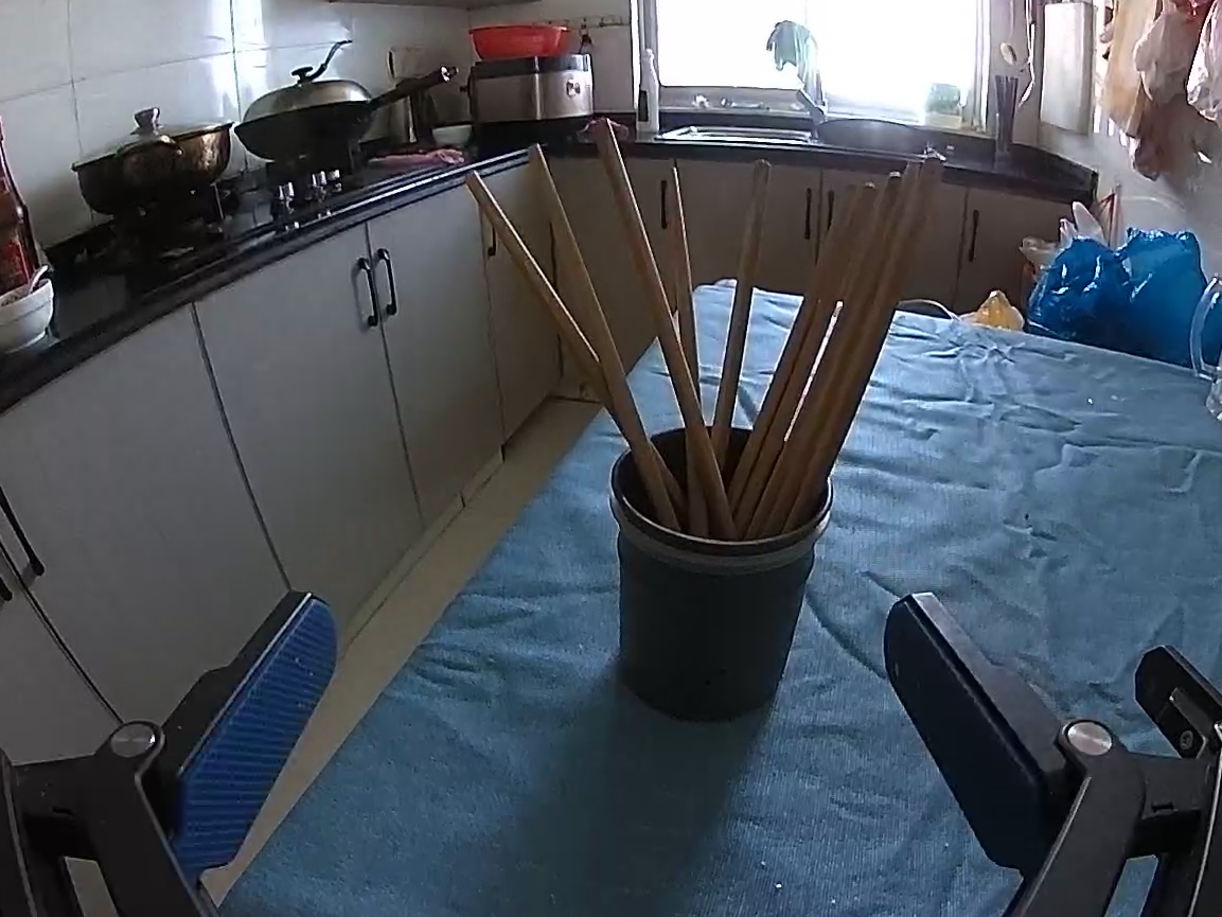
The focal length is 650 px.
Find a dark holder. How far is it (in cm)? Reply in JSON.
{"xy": [709, 611], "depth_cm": 21.5}
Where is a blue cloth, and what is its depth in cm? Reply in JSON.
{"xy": [526, 875], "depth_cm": 18.5}
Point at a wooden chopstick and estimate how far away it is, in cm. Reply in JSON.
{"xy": [697, 439], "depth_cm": 24.7}
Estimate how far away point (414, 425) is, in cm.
127.2
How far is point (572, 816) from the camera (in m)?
0.207
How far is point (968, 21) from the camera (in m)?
1.558
